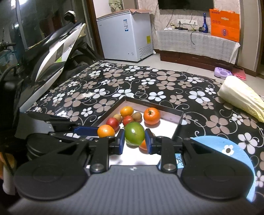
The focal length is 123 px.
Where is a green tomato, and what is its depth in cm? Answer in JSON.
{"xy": [134, 133], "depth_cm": 14.2}
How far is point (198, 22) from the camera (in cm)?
145.1
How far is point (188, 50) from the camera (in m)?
1.511
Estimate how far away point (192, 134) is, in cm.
26.4
